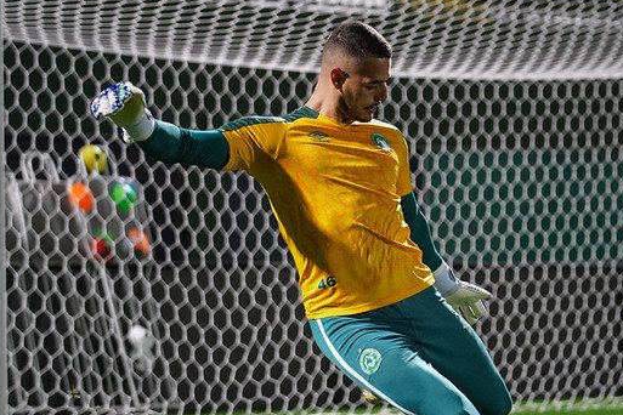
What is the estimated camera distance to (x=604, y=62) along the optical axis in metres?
18.3

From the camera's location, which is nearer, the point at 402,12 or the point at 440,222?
the point at 402,12

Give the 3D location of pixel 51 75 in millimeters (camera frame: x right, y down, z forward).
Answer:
(-1601, -812, 16435)

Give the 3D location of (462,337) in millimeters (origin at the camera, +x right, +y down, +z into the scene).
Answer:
(436, 378, 7682)

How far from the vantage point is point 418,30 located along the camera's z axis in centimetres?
1635

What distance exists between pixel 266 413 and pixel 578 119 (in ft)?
14.7

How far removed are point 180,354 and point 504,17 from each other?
9.28 feet

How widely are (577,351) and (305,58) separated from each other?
3095 millimetres

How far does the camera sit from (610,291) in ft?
61.4

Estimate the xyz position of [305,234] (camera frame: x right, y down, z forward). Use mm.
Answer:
(-17, 78, 7631)

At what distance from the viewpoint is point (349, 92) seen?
7647 millimetres

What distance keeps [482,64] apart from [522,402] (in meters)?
2.33

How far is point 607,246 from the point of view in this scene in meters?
19.6

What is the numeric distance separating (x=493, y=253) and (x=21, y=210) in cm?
516

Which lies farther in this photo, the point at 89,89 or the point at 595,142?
the point at 595,142

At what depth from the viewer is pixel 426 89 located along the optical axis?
19237mm

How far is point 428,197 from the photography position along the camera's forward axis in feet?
61.8

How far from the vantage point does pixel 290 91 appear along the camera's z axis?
57.9 feet

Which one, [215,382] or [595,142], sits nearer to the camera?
[215,382]

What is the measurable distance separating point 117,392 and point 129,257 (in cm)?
80

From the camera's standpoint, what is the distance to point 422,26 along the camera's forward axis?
1623 centimetres
